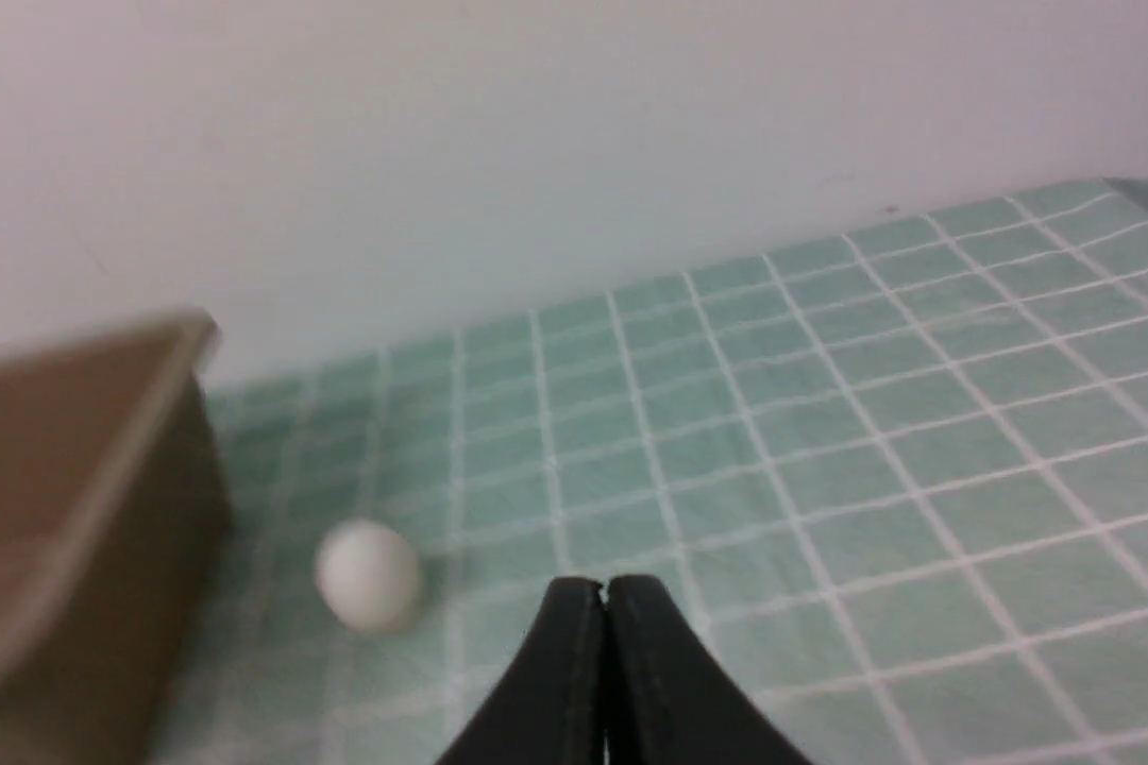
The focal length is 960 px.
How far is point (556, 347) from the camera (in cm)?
55.9
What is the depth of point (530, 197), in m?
0.566
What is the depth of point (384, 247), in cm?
57.8
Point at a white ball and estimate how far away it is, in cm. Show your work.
Pixel: (365, 556)
Edges: (368, 521), (368, 631)
Size in pixels = 631 - 521 = 110 px
Real size ~ 4.5 cm
Depth = focal length * real size / size in pixels = 960 * 4.5 / 110 = 39.3 cm
